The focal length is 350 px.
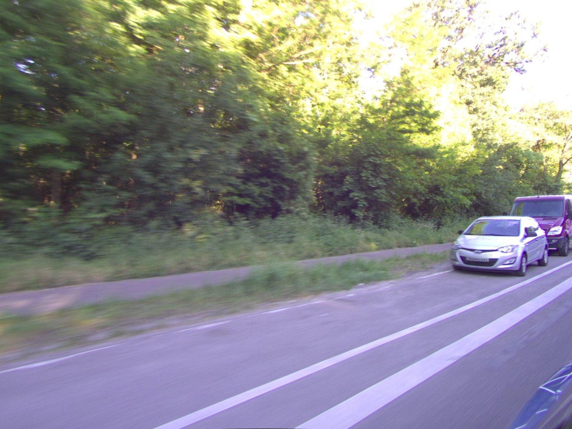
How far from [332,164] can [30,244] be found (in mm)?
12383

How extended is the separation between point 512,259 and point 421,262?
272cm

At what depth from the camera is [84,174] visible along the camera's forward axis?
932 cm

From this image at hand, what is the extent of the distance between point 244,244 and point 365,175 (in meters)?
7.82

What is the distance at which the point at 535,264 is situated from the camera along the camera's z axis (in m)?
11.2

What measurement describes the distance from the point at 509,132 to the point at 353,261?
110 feet

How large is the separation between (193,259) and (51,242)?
3.32 m

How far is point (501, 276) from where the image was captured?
9042 mm

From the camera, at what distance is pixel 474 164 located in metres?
21.2

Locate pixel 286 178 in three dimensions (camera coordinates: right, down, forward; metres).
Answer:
(-0.01, -1.37, 14.02)

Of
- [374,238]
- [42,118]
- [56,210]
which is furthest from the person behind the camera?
[374,238]

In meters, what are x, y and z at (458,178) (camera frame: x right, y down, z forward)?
(10.27, -2.08, 21.89)

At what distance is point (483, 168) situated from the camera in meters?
24.3

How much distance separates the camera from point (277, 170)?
1394 centimetres

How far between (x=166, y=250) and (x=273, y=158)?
543 centimetres

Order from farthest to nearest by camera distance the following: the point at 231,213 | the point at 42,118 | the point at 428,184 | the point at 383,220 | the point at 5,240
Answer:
the point at 428,184 > the point at 383,220 > the point at 231,213 > the point at 42,118 > the point at 5,240

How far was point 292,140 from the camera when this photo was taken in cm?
1403

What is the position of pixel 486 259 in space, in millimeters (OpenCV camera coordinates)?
(5034, 1085, 9264)

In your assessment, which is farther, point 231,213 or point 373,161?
point 373,161

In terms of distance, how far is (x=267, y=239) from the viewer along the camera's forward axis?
11.8 meters

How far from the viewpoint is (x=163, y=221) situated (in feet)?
32.4

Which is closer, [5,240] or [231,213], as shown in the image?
[5,240]

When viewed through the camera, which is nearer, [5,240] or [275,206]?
[5,240]
